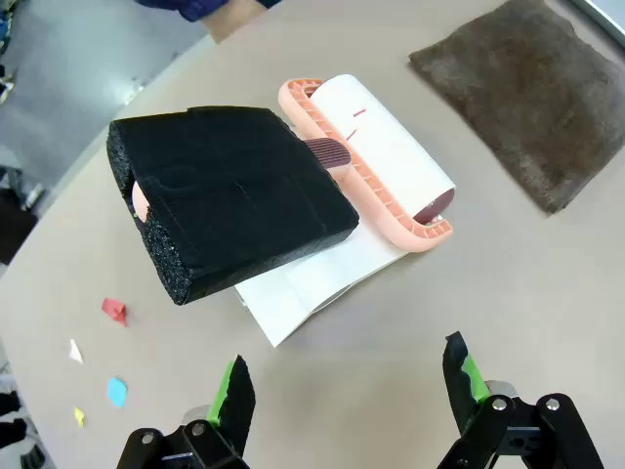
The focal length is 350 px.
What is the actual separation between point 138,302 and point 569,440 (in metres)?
0.297

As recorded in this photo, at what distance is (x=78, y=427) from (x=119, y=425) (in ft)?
0.207

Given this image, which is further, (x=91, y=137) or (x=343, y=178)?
(x=91, y=137)

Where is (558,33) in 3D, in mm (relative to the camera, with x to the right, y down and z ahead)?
(222, -187, 226)

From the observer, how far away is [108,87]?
1.041 metres

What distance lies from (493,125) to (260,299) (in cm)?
21.0

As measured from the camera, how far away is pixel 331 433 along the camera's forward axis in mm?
225

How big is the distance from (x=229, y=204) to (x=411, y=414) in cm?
18.9

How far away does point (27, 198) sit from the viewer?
115.8 cm

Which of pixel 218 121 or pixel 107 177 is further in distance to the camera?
pixel 107 177

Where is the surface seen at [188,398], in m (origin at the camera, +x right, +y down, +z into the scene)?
(-0.097, 0.124, 0.248)

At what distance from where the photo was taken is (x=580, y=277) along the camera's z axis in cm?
21.0

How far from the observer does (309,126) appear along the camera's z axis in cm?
20.0

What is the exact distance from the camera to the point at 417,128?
0.252 metres

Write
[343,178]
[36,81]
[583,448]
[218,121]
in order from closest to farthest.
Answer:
[583,448] → [218,121] → [343,178] → [36,81]

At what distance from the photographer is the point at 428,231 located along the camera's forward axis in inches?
7.59

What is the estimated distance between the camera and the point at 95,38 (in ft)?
2.808
